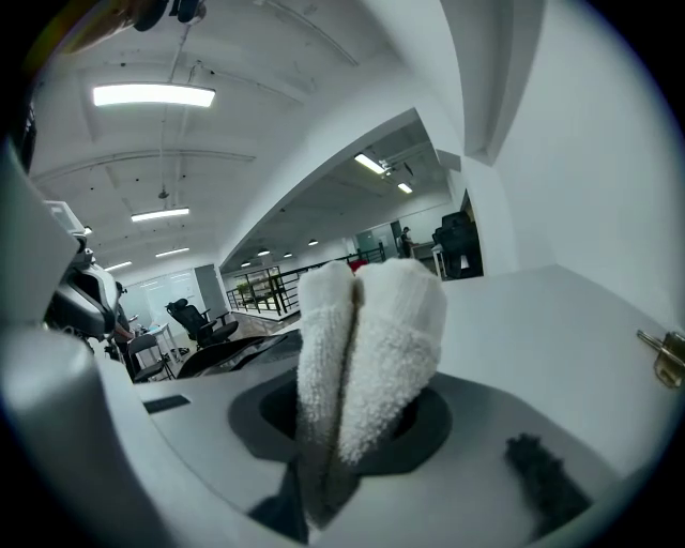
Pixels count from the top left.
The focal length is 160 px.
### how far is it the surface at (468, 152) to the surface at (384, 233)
They're about 465.2cm apart.

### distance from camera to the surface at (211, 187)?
It's about 301.2cm away.

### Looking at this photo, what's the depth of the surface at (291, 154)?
197.7cm.

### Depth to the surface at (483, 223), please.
I'd say 90.4cm.

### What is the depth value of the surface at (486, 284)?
Somewhere near 44.2cm.

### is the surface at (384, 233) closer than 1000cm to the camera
yes

